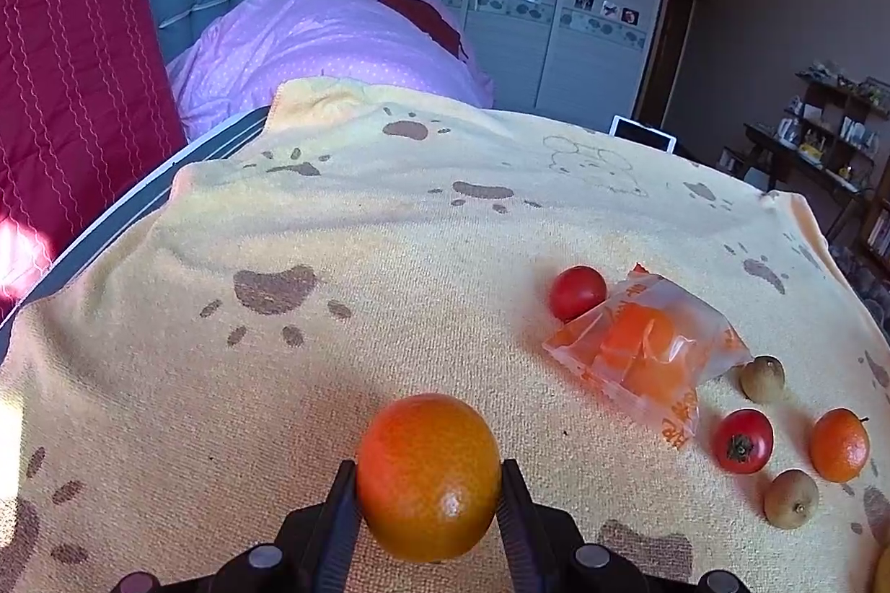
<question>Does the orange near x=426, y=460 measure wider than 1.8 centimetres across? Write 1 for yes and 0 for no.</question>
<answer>1</answer>
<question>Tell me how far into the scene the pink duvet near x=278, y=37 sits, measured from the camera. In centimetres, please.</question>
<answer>92.8 centimetres or so.</answer>
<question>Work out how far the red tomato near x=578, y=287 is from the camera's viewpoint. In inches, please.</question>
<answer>About 8.0 inches from the camera.</answer>
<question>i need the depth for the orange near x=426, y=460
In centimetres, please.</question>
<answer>Depth: 10.1 centimetres.</answer>
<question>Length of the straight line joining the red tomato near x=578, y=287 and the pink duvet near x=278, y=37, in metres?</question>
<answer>I get 1.212 metres.</answer>
